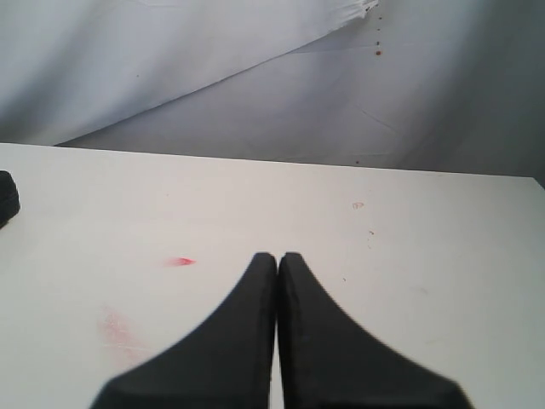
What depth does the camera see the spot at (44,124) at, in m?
1.059m
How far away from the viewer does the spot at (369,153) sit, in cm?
99.3cm
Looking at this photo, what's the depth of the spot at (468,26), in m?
0.836m
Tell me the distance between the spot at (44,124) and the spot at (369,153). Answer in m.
0.804m
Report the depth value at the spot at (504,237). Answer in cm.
51.9cm
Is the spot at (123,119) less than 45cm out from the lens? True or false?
false
